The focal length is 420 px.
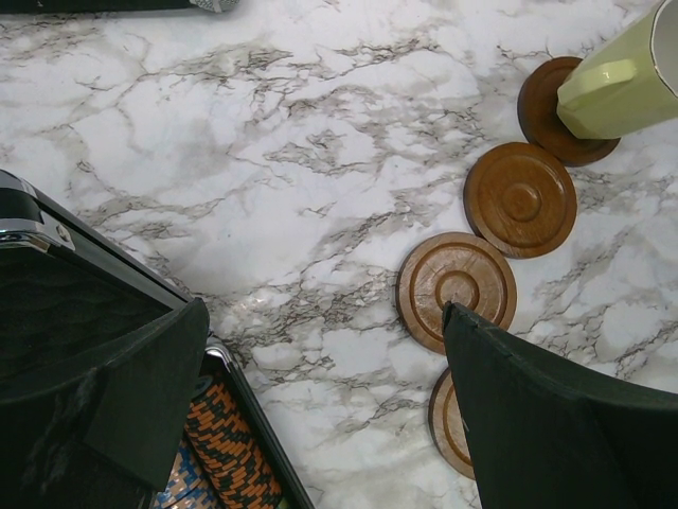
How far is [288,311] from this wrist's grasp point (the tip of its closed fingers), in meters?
0.209

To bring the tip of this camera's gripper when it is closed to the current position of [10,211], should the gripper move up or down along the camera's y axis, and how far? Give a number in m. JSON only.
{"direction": "up", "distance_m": 0.032}

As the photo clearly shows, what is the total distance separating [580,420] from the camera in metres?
0.064

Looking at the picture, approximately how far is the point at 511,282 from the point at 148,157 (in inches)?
13.16

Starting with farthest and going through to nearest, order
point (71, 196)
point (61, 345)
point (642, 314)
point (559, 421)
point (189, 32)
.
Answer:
point (642, 314) > point (189, 32) > point (71, 196) > point (61, 345) > point (559, 421)

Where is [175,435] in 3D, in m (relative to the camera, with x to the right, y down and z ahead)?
(-0.048, 0.051, 0.119)

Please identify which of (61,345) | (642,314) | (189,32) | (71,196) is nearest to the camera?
(61,345)

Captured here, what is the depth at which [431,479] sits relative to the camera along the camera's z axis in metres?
0.354

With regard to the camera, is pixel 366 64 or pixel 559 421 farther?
pixel 366 64

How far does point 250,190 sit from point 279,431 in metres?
0.204

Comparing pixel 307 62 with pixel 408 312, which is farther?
pixel 307 62

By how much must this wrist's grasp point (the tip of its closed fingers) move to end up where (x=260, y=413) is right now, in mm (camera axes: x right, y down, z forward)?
(-54, 95, 158)

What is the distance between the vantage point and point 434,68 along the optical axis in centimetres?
39.7

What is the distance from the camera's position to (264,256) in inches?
13.97

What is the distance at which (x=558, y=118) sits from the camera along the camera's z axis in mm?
399

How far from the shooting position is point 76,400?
7.5cm

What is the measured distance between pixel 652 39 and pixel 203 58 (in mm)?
347

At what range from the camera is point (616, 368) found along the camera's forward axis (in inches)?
15.32

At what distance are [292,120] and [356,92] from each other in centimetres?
6.6

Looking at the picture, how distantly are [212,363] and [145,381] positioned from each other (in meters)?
0.214

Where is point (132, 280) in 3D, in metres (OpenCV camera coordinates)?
(-0.092, 0.009, 0.181)

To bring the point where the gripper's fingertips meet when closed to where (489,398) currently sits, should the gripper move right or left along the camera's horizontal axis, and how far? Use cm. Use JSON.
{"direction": "right", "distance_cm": 4.3}

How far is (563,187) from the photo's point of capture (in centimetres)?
39.0

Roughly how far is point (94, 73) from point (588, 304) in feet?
1.616

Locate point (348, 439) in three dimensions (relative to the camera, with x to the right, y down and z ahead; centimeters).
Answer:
(0.5, 15.1, 34.8)

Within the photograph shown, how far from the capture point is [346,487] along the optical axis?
34.3 cm

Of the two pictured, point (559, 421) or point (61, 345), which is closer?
point (559, 421)
